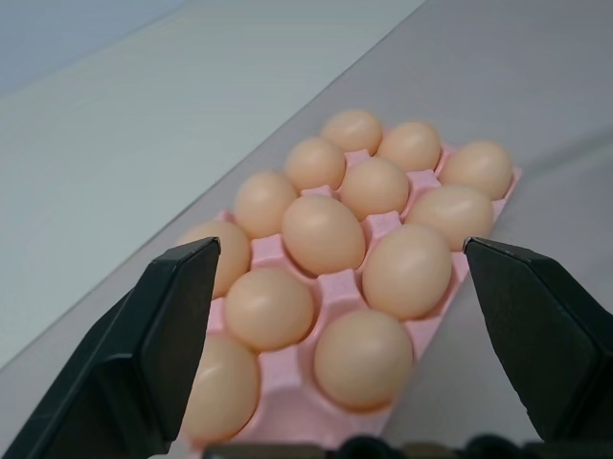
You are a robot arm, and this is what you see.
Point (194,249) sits 8.7 centimetres from the camera.
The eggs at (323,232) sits 18.4 centimetres from the camera.
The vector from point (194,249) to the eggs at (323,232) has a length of 10.3 centimetres.
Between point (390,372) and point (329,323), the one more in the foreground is point (390,372).
